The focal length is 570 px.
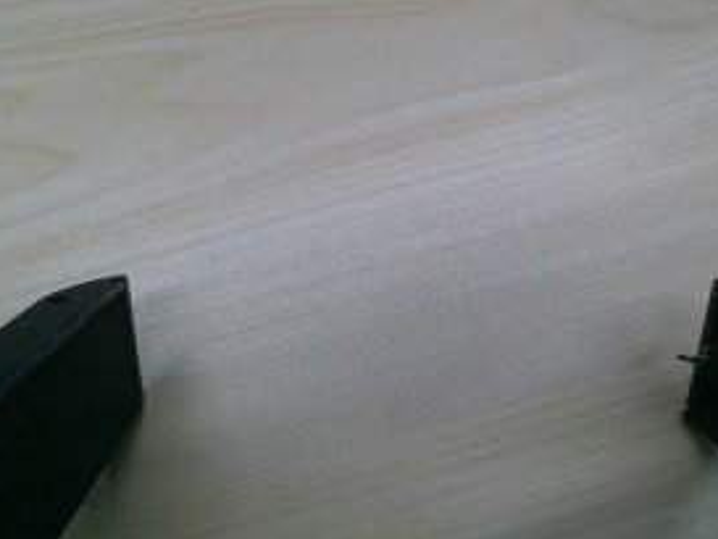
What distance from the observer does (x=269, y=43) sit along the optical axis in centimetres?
13.8

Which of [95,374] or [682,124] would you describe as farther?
[682,124]

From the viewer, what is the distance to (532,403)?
10.0 cm

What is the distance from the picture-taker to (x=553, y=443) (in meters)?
0.097

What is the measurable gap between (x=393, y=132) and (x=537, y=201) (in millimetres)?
34

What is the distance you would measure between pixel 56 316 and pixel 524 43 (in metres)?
0.118

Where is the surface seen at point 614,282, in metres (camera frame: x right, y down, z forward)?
(0.049, 0.003, 0.110)

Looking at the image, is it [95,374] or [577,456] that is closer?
[95,374]

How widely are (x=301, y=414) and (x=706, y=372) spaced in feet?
0.209

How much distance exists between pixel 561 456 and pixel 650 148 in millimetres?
70

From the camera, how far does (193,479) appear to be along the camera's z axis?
0.096 meters

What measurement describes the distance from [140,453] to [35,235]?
51 millimetres

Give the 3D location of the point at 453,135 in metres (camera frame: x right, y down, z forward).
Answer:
(0.021, -0.029, 0.125)

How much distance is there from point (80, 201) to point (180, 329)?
3.8cm

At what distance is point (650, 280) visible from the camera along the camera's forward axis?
0.361ft

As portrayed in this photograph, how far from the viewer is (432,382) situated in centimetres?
10.2

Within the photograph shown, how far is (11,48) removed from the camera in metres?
0.139

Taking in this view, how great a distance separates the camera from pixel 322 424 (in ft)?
0.326

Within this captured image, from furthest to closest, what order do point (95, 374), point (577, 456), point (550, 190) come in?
point (550, 190) > point (577, 456) > point (95, 374)

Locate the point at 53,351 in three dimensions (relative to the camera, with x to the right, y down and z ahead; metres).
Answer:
(-0.036, 0.010, 0.068)

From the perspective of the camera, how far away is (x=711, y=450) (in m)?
0.097

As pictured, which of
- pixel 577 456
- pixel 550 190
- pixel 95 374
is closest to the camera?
pixel 95 374
